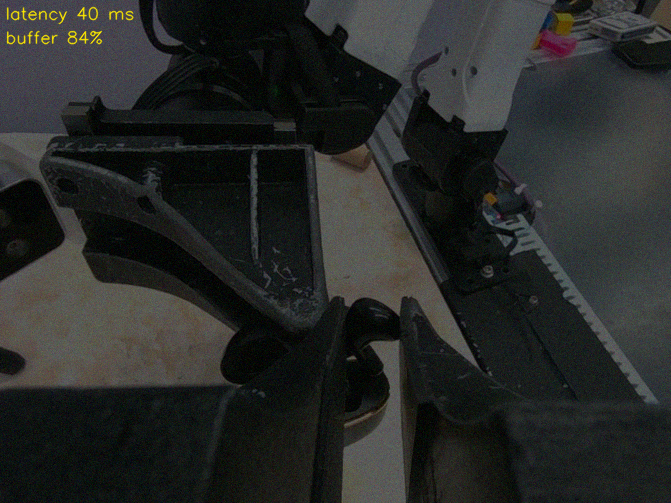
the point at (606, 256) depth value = 46.7 cm
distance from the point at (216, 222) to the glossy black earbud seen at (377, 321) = 7.4 cm
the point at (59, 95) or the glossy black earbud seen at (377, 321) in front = the glossy black earbud seen at (377, 321)
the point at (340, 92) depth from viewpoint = 27.4 cm
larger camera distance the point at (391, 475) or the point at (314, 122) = the point at (391, 475)
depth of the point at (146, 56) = 58.2 cm
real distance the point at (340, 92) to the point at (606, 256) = 36.4 cm
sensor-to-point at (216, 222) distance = 17.4 cm
